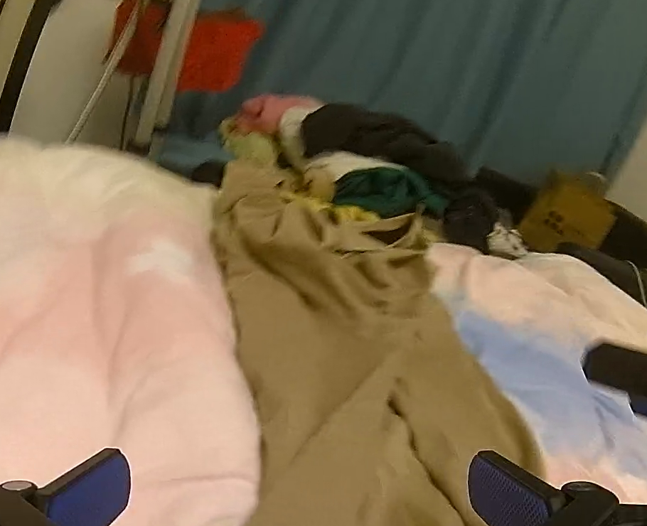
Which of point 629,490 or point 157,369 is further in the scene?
point 629,490

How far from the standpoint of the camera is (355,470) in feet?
0.991

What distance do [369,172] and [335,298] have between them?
2.957 feet

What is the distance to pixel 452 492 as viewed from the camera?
1.127 feet

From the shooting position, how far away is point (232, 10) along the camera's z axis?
1195 millimetres

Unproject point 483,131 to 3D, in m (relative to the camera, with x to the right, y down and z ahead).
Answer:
(0.573, -0.479, 1.801)

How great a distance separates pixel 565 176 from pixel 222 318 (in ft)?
5.559

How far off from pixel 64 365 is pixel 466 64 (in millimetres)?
1694

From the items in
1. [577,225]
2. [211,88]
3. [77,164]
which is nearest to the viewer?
[77,164]

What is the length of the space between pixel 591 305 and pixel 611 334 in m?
0.072

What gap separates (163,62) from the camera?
1.015 metres

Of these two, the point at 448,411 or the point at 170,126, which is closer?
the point at 448,411

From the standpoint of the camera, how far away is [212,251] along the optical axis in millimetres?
529

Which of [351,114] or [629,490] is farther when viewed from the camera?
[351,114]

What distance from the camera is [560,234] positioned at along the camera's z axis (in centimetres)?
174.0

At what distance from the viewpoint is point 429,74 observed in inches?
66.34

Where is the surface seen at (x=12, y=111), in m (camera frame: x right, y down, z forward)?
(-0.673, -0.355, 0.985)

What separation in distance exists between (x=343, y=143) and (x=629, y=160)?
1414 millimetres

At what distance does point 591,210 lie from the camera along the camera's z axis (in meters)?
1.685

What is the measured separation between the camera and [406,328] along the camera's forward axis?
0.479 m

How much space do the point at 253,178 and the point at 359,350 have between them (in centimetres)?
24.9

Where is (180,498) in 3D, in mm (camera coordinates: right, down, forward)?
(-76, 124, 253)

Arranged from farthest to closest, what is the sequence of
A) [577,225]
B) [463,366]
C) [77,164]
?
[577,225] > [77,164] > [463,366]
